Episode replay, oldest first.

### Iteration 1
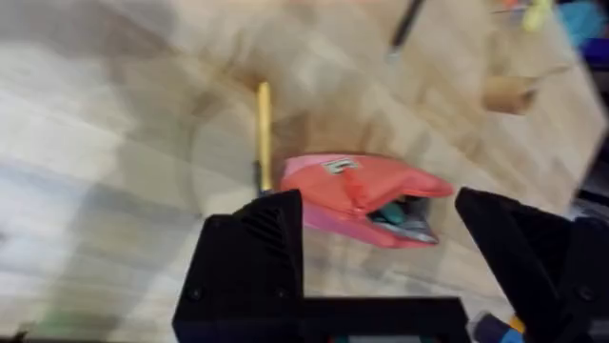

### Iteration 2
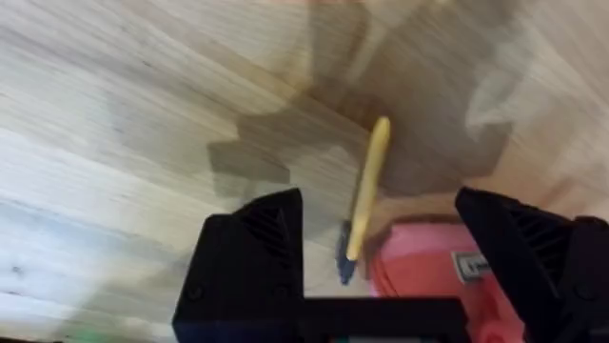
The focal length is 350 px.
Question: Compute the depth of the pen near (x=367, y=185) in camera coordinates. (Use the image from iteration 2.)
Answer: about 21.6 cm

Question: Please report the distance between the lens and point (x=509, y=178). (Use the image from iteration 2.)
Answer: about 24.0 cm

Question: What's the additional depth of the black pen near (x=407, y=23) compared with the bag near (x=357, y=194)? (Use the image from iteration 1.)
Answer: about 8.5 cm

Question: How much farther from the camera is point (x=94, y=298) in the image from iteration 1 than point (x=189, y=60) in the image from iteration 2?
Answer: 15.6 cm

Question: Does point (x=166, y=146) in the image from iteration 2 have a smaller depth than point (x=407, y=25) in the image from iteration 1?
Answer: yes

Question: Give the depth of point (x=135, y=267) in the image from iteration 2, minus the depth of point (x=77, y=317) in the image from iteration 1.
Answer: -7.5 cm

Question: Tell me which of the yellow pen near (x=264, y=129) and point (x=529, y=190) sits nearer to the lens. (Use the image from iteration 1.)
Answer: the yellow pen near (x=264, y=129)

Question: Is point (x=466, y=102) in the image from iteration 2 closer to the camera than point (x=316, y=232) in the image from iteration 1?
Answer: yes

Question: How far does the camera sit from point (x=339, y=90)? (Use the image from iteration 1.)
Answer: about 40.4 cm

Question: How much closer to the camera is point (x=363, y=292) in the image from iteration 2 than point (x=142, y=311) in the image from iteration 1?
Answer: 4.9 cm

